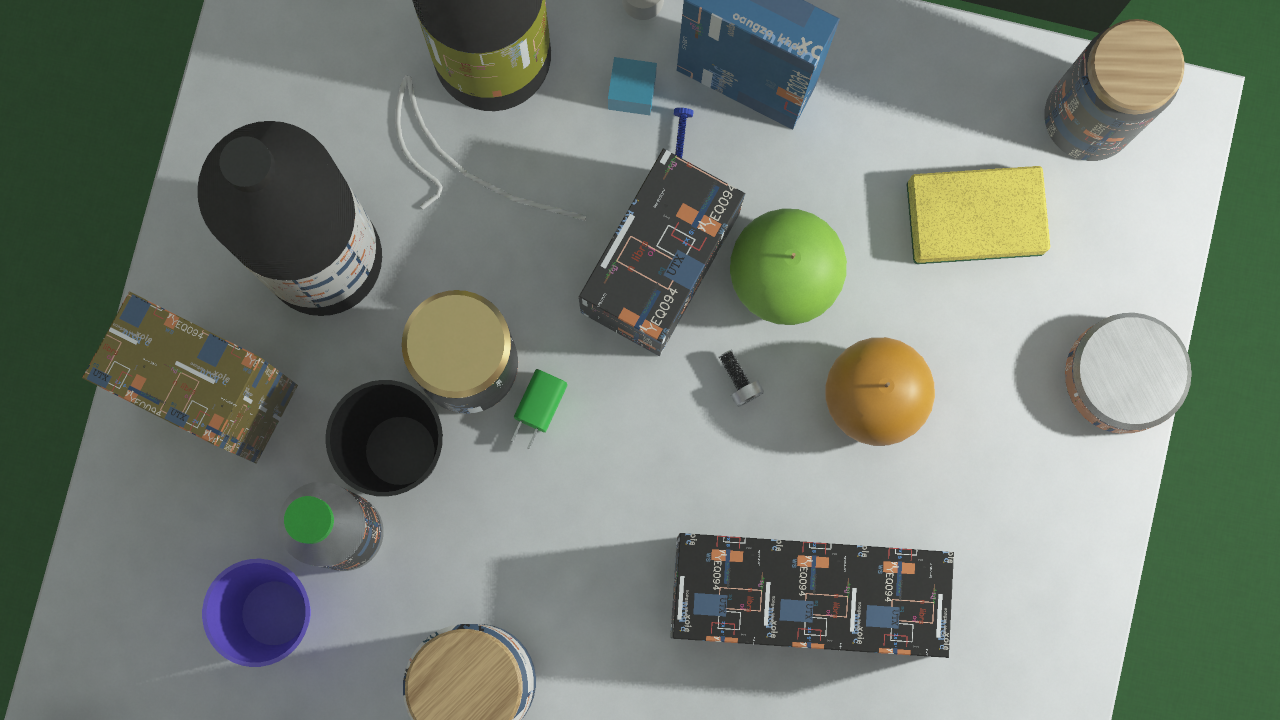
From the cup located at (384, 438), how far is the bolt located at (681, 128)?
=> around 0.3 m
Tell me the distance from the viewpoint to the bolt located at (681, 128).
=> around 1.5 m
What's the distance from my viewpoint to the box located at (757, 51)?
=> around 1.4 m
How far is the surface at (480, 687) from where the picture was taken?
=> around 1.3 m
